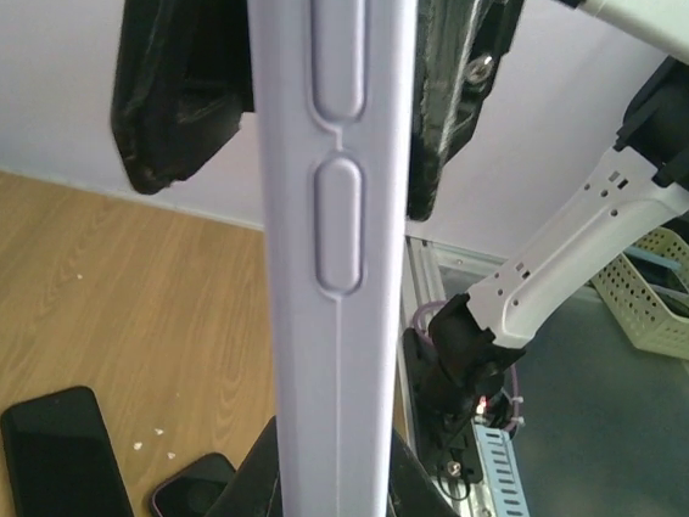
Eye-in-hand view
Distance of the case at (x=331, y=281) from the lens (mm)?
43 mm

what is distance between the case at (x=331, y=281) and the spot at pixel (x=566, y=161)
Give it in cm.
75.9 cm

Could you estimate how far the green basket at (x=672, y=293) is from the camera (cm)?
82.5 cm

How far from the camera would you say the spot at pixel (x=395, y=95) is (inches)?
1.5 in

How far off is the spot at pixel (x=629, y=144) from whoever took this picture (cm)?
38.2 cm

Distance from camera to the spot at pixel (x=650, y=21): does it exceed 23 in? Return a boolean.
False

